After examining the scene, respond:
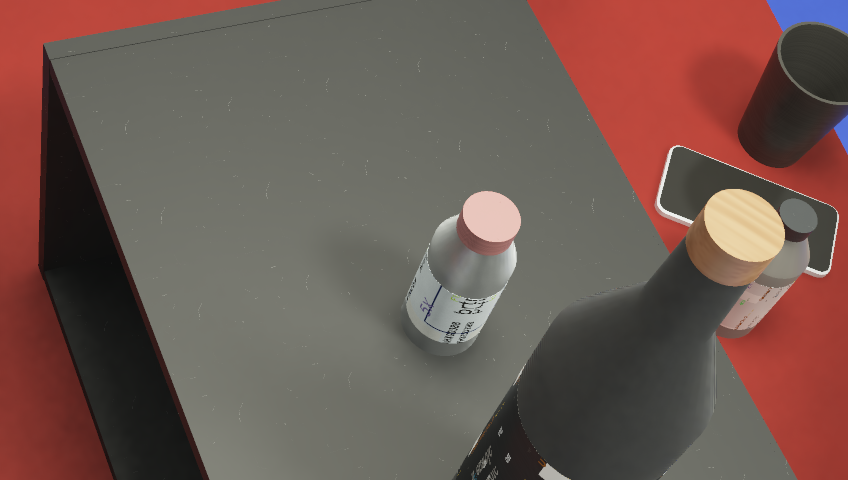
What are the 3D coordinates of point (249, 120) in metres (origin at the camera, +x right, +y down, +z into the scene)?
(-0.102, -0.070, 0.853)

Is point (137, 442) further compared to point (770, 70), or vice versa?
point (770, 70)

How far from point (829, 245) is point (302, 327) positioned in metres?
0.605

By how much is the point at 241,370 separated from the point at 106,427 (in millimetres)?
262

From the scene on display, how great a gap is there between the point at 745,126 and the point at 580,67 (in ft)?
0.500

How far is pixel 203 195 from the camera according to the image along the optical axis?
819mm

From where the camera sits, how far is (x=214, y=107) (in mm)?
852

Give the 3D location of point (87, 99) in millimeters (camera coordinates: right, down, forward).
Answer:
(-193, -81, 835)

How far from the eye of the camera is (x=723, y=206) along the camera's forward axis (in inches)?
20.01

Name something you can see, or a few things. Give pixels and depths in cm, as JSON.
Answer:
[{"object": "cup", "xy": [787, 106], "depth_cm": 120.1}]

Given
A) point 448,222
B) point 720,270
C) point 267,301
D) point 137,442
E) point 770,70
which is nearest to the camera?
point 720,270

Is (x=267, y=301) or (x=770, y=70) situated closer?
(x=267, y=301)

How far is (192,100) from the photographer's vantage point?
851 millimetres

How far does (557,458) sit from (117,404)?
48.2cm

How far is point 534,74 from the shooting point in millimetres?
924

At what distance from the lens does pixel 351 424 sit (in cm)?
76.6

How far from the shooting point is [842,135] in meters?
2.563

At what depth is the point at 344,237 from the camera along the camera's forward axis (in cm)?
82.6
